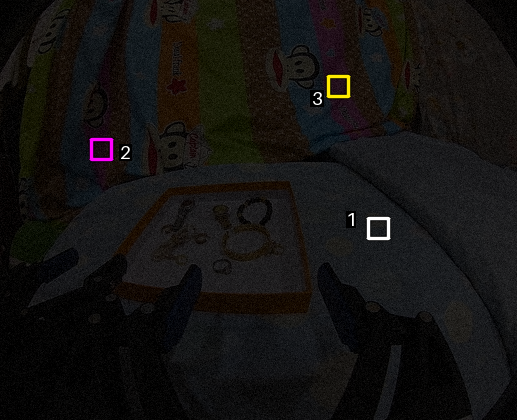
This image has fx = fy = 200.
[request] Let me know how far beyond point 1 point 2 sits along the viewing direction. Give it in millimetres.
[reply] 259
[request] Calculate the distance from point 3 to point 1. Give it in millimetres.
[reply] 598
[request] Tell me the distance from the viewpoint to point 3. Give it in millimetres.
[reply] 570
